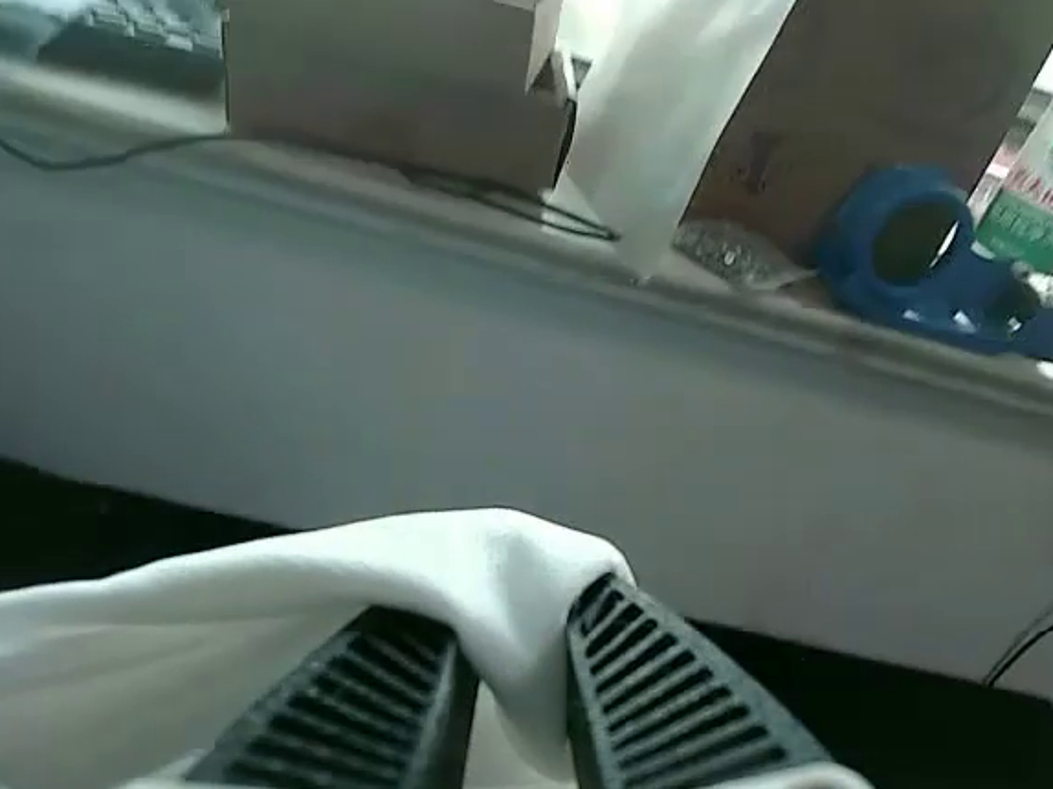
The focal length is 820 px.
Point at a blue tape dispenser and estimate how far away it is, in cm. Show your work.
Pixel: (967, 298)
Endpoints: (852, 193), (994, 353)
Apparent size = sqrt((994 - 852)**2 + (353 - 193)**2) = 214 px
True size ~ 13.7 cm
Depth = focal length * true size / apparent size = 820 * 13.7 / 214 = 52.5 cm
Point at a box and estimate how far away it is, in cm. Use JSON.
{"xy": [879, 76], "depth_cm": 47.8}
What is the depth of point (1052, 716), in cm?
67.6
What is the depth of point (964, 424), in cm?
55.4
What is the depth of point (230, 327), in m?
0.532
